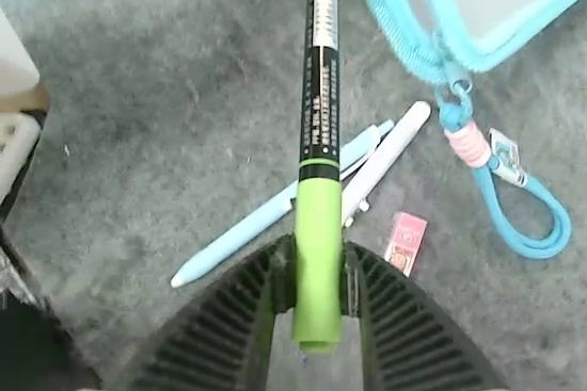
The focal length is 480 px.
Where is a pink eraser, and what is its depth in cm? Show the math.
Pixel: (406, 239)
Edges: (390, 239), (418, 248)
Apparent size = sqrt((418 - 390)**2 + (248 - 239)**2) = 29 px
Physical size ~ 1.6 cm
Distance from the camera = focal length * physical size / apparent size = 480 * 1.6 / 29 = 26.5 cm
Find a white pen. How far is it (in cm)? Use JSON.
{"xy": [384, 158], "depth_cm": 26.7}
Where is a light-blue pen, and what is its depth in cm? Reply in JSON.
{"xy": [267, 213], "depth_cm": 25.6}
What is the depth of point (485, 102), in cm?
28.9
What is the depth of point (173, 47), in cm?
25.8
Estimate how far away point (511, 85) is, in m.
0.29
